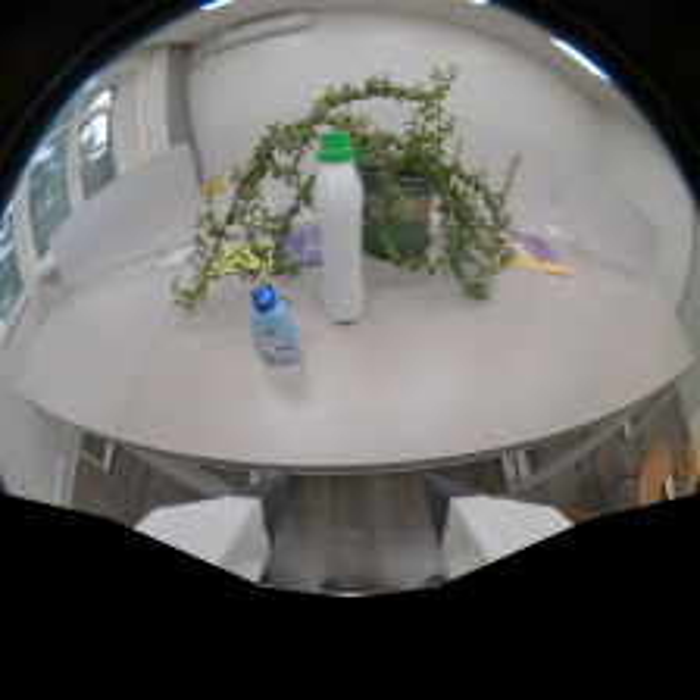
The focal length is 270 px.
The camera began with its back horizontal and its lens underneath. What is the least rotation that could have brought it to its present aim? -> 41 deg
